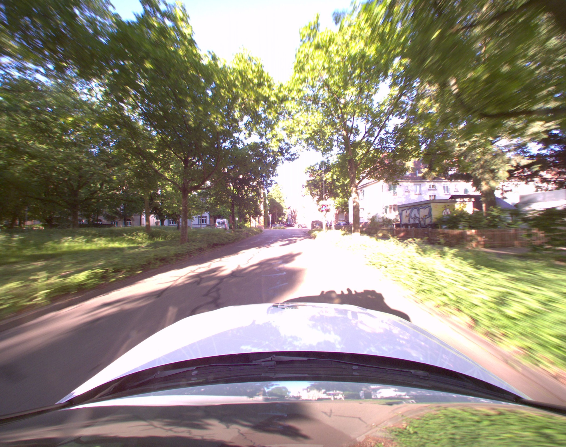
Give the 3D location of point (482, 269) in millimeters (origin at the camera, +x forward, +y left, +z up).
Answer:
(3635, -3356, -808)

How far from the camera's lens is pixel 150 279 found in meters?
6.39

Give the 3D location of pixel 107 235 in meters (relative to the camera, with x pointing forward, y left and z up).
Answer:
(16.10, 13.63, -0.96)

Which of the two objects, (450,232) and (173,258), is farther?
(450,232)

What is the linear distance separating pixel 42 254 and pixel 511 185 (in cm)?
3189

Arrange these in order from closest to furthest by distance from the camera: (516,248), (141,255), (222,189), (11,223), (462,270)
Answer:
(462,270), (141,255), (516,248), (222,189), (11,223)

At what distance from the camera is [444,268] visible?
13.9ft

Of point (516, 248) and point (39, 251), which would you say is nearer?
point (516, 248)

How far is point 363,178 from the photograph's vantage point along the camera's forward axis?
1309 cm

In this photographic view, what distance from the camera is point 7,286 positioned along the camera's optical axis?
394cm

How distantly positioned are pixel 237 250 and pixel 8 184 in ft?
64.0

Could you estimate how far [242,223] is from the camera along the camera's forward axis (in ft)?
186

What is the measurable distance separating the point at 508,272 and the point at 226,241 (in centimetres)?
1489

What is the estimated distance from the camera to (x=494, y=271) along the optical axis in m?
3.51

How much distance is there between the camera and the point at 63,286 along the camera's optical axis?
459 cm

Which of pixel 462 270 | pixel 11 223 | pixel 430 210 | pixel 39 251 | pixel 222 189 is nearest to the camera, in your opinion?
pixel 462 270

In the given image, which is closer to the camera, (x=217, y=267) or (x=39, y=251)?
(x=217, y=267)

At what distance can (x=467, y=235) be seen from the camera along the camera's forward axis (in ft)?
30.8

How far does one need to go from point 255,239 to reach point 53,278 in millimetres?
16911

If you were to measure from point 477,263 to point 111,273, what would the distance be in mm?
8938

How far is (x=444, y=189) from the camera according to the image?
2951 centimetres

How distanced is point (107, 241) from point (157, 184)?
467 centimetres

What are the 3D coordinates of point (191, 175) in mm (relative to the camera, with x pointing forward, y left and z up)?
(12888, 5827, 2826)
